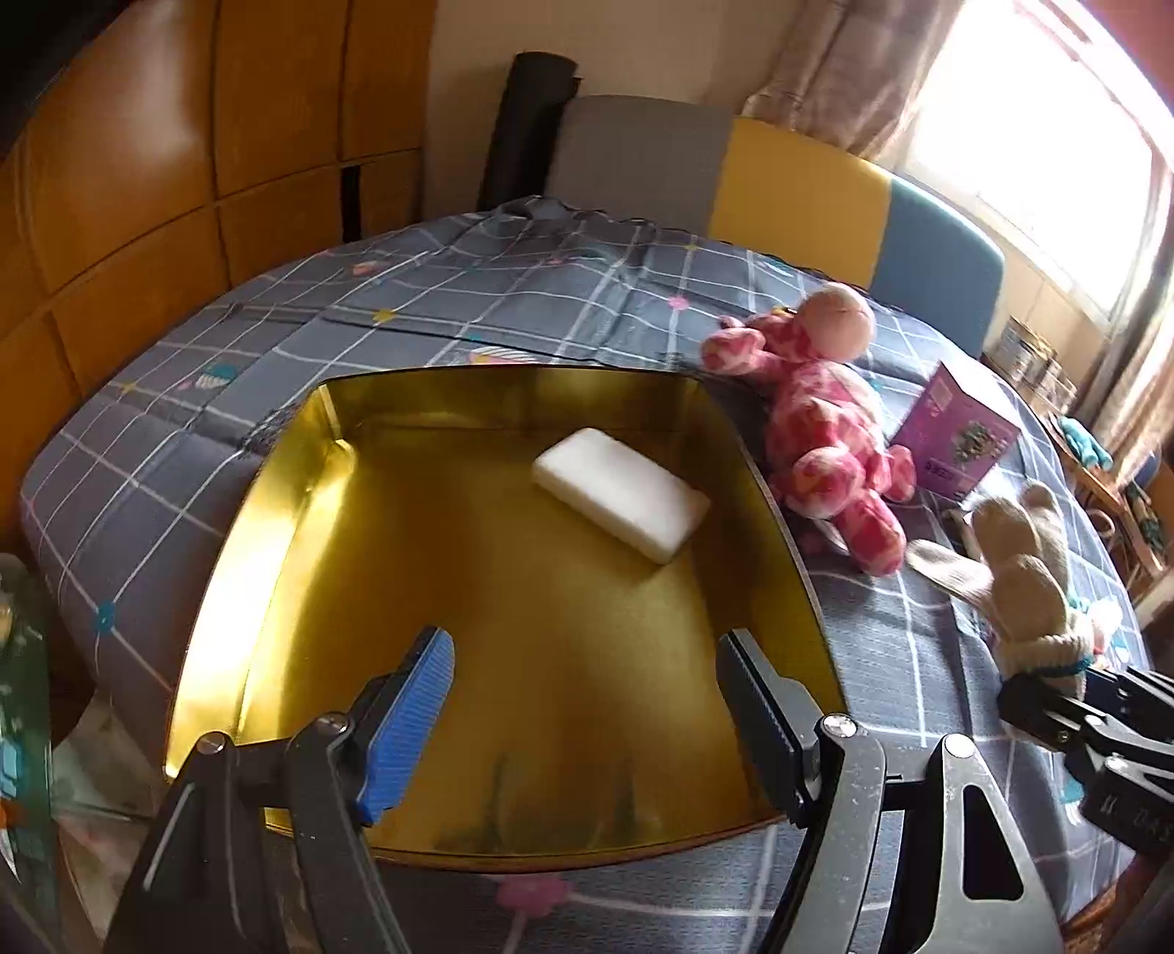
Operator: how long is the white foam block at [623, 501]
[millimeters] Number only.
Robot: 97
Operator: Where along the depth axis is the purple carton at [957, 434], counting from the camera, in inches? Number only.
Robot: 12.0
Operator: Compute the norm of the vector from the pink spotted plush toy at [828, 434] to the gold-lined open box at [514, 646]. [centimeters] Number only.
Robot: 21.7
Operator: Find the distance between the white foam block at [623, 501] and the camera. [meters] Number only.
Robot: 0.254
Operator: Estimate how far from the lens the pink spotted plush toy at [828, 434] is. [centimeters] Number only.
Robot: 24.3
